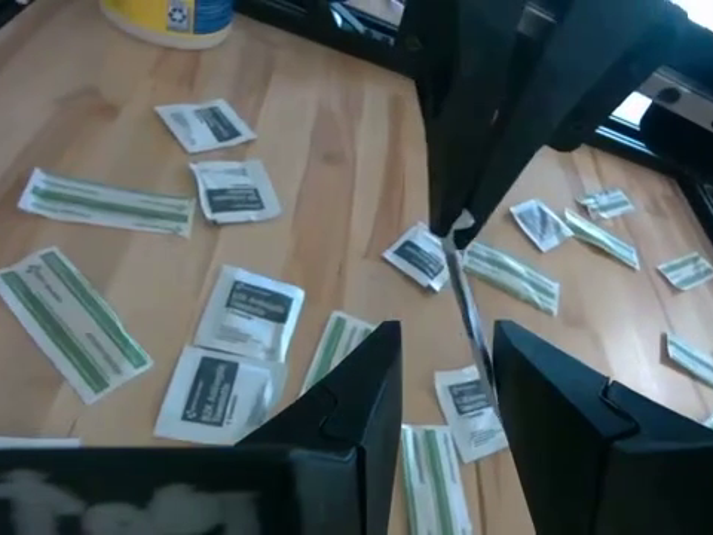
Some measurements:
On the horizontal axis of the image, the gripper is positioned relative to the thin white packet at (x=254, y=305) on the right.
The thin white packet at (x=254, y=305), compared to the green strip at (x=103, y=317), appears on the right side in the image.
